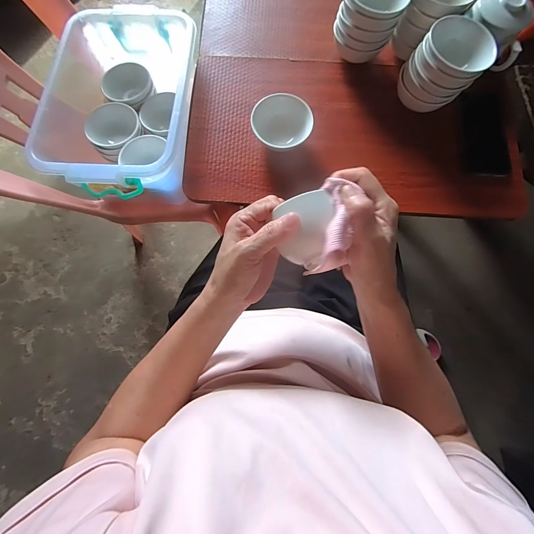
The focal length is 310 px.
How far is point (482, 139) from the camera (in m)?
0.535
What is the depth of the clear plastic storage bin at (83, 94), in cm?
56.4
